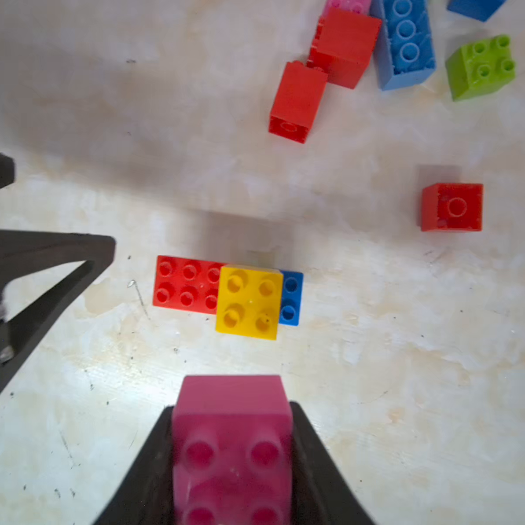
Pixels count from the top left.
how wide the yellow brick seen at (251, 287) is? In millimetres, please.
35 millimetres

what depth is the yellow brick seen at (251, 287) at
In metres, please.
0.167 metres

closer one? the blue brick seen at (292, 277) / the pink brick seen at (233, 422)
the pink brick

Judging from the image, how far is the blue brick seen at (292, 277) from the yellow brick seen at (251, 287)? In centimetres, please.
3.5 centimetres

